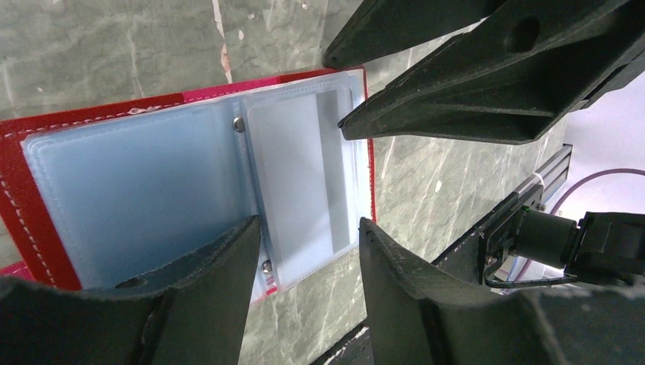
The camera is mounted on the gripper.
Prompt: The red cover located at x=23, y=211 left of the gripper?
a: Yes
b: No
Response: a

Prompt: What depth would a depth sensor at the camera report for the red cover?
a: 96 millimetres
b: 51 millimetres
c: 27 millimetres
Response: a

